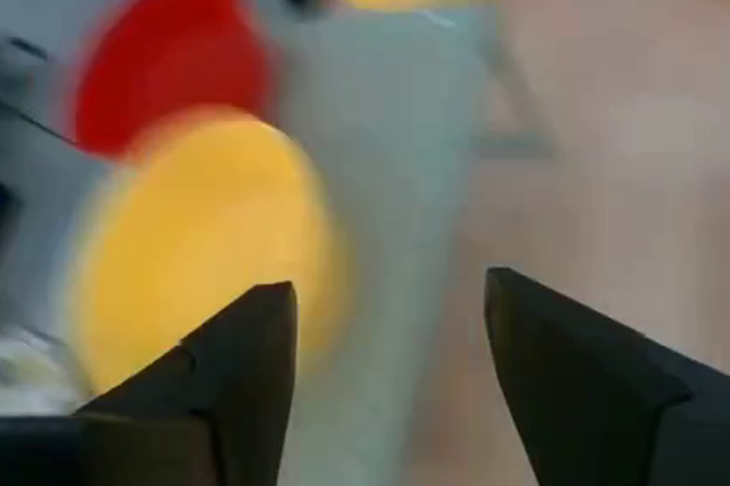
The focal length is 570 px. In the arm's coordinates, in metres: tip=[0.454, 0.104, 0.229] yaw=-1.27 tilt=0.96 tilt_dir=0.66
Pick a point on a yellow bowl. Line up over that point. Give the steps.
Yellow bowl: at (206, 248)
Spot straight below the gripper: (556, 432)
Error right in the image ≈ -0.112 m
Error up in the image ≈ 0.063 m
Image right, in the arm's axes = (cos(yaw), sin(yaw)) = (cos(-1.27), sin(-1.27)) = (0.296, -0.955)
Image up, in the arm's axes = (-sin(yaw), cos(yaw)) = (0.955, 0.296)
Move = error right · image right + error up · image up = -0.112 · (0.296, -0.955) + 0.063 · (0.955, 0.296) = (0.027, 0.126) m
Goal = tip + move = (0.454, 0.104) + (0.027, 0.126) = (0.481, 0.230) m
Distance to move = √(0.027² + 0.126²) = 0.129 m
Lined up before the move (within 0.02 m)? 0.129 ≥ 0.02, so no
